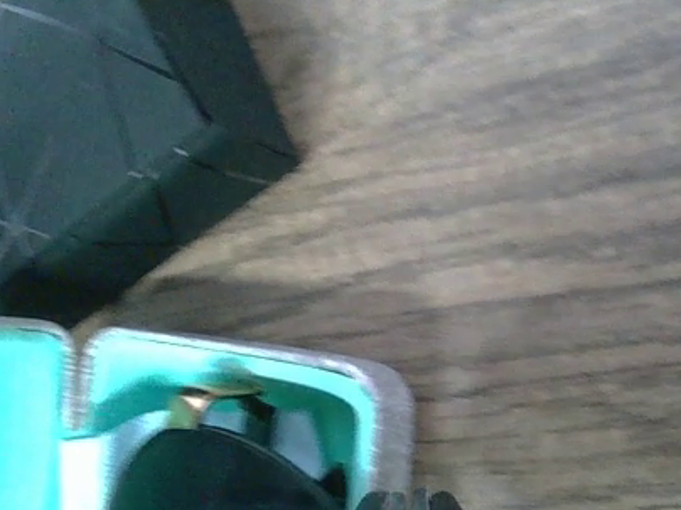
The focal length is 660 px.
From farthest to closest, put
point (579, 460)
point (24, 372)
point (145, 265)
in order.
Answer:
point (145, 265)
point (24, 372)
point (579, 460)

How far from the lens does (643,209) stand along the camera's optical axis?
10.1 centimetres

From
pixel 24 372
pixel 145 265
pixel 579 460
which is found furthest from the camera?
pixel 145 265

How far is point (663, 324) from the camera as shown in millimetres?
98

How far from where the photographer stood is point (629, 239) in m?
0.10

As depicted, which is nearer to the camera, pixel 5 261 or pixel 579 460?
pixel 579 460

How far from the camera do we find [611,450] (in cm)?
9.9

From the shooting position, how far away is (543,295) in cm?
10.7

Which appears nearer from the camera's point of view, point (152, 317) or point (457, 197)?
point (457, 197)

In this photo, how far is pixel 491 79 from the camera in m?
0.12

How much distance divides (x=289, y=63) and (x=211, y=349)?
0.199 feet

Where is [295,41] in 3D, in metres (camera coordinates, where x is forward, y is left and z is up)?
(0.139, 0.009, 0.044)

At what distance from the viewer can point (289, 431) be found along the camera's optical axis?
111 millimetres

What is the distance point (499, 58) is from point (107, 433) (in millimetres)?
100

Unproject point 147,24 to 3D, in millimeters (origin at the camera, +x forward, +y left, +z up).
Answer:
(109, 30, 36)

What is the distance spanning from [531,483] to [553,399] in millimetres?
15

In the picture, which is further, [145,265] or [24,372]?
[145,265]

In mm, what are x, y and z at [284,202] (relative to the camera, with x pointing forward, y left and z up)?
(135, 11, 10)

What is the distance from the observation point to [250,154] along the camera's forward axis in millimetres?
120

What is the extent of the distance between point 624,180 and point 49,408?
0.359ft

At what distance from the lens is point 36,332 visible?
0.13 m

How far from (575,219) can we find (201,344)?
6.9 cm

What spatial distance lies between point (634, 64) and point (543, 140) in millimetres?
18
